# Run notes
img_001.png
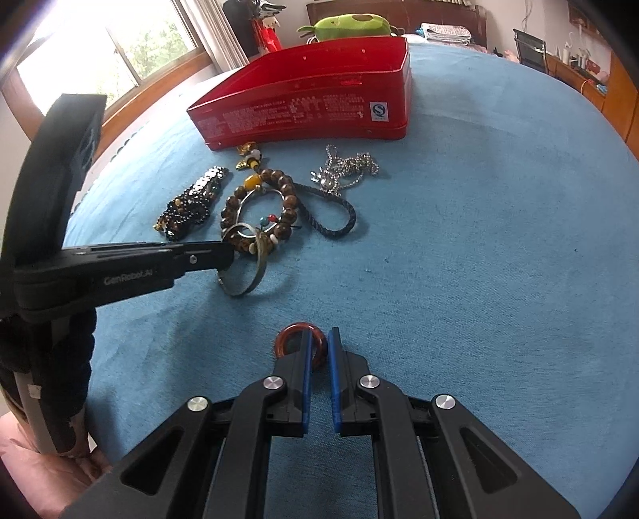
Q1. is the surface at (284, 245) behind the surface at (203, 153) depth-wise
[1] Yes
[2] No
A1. 2

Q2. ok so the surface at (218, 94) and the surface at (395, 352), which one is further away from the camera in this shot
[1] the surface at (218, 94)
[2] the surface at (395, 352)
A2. 1

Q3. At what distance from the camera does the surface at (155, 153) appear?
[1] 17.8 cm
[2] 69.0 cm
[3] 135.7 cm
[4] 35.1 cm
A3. 4

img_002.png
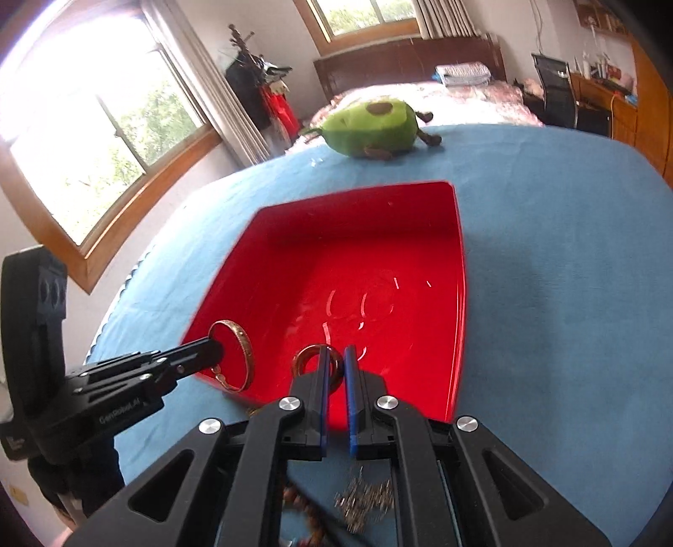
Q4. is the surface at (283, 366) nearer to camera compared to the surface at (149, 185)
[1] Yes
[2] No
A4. 1

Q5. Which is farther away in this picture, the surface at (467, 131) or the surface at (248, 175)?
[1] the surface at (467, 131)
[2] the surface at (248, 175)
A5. 2

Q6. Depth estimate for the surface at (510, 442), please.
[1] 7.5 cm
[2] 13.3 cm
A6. 2

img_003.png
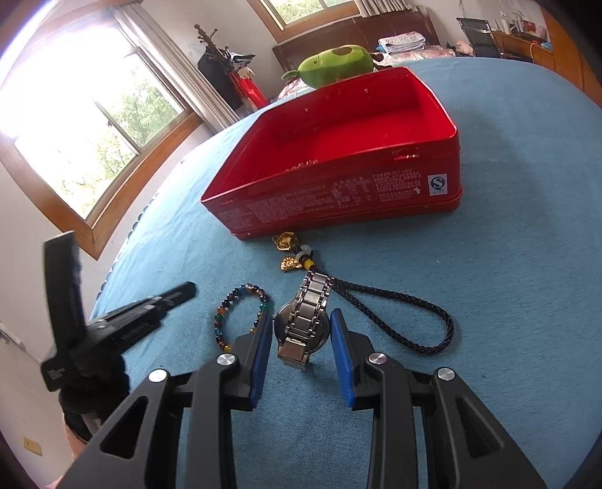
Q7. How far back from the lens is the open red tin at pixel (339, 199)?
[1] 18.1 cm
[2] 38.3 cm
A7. 1

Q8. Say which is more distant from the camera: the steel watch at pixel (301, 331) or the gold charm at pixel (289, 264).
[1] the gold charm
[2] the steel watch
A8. 1

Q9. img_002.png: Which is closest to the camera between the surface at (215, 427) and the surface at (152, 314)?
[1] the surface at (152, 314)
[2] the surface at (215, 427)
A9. 2

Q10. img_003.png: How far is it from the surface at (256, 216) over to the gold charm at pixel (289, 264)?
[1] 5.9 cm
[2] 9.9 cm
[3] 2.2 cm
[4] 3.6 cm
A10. 1

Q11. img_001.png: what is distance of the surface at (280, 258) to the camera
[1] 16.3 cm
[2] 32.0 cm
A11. 1

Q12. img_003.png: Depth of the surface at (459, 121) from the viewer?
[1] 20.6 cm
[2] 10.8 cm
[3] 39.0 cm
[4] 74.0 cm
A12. 1

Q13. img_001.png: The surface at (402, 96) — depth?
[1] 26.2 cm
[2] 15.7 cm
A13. 2

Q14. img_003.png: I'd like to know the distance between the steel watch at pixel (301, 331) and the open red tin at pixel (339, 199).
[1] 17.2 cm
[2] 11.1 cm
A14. 2

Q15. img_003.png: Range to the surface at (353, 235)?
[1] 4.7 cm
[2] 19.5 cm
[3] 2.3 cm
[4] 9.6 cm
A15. 2

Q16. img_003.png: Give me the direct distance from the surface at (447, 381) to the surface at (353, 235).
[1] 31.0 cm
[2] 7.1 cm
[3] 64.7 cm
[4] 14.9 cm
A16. 4

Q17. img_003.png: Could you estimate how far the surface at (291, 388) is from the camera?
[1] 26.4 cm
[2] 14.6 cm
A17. 2

